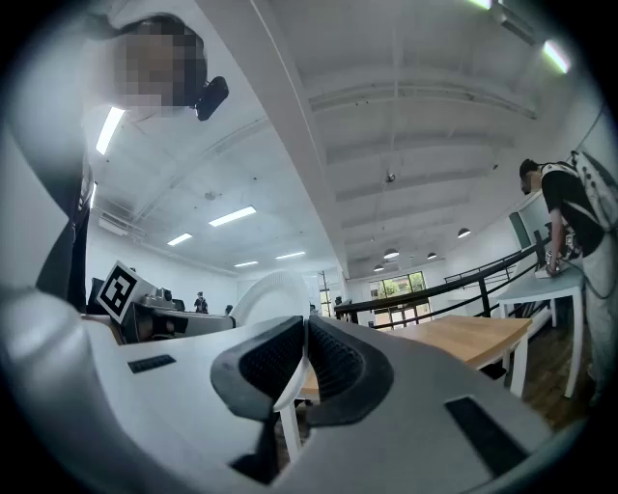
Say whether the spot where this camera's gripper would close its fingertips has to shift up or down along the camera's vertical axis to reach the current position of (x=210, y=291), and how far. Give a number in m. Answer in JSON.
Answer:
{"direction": "down", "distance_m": 1.958}

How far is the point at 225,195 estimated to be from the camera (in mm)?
3216

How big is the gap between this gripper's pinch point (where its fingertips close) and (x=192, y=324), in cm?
14.4

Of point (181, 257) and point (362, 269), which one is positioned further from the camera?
point (362, 269)

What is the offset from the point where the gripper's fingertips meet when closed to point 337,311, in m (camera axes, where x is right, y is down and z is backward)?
(0.303, 0.555, -1.193)

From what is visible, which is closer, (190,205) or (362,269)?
(190,205)

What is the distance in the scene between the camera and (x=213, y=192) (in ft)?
9.942

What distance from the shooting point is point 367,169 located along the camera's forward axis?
9.714 ft

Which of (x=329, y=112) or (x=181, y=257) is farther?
(x=181, y=257)

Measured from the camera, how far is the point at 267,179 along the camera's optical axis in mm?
3017

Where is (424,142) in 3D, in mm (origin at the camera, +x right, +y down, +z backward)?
(2376, -2102, -2085)

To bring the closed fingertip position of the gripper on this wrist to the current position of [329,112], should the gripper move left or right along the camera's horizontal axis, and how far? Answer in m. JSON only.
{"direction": "right", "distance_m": 0.381}

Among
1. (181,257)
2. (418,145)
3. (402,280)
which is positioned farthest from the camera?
(402,280)

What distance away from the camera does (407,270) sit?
19.769 ft

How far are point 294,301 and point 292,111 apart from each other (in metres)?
1.113

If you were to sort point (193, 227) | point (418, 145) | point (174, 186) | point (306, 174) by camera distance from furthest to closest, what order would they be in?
point (193, 227)
point (174, 186)
point (418, 145)
point (306, 174)

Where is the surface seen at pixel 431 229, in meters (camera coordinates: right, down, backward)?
(5.385, -0.760, -5.167)

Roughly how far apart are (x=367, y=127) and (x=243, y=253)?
616.3cm

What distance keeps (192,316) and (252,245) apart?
19.474 ft

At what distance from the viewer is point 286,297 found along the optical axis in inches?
7.20

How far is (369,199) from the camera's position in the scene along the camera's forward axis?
12.552 feet

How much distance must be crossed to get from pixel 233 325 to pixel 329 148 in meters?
3.088

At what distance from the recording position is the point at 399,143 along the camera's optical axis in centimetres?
224.2

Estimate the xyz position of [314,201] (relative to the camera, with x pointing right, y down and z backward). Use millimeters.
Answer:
(95, -530, -1656)

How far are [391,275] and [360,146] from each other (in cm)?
585.1

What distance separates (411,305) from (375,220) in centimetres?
480.6

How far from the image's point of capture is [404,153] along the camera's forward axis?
2.334 meters
